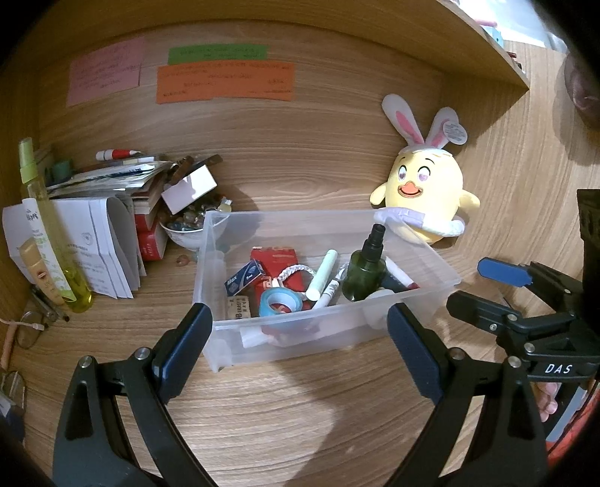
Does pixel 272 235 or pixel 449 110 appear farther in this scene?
pixel 449 110

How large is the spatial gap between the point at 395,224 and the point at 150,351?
32.1cm

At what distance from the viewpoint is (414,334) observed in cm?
8.1

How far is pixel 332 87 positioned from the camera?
1.029 ft

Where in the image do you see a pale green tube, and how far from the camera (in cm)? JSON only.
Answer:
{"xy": [323, 274], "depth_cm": 26.3}

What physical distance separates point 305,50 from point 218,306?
0.38 meters

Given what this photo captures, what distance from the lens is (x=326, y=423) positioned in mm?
146

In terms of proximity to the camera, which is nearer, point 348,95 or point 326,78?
point 326,78

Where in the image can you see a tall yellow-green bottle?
(49, 232)

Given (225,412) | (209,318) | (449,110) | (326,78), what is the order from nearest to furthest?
1. (209,318)
2. (225,412)
3. (326,78)
4. (449,110)

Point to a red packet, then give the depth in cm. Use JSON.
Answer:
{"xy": [278, 260], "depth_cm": 27.4}

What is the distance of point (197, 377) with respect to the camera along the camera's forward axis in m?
0.17

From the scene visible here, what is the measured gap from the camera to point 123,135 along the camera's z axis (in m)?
0.25

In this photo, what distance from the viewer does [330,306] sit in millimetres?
164

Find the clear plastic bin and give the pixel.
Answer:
(420,259)

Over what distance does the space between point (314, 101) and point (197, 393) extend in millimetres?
412

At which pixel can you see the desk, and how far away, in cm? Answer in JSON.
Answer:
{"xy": [285, 420], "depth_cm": 14.7}

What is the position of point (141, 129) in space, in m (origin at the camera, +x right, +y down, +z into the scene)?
(-0.239, -0.172, 0.257)

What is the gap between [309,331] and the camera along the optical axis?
173 mm

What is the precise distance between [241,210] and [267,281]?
0.18 meters

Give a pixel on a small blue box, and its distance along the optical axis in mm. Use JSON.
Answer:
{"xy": [244, 277], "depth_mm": 249}

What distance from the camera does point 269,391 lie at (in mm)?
169

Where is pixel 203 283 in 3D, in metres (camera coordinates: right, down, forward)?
(-0.075, 0.032, 0.167)
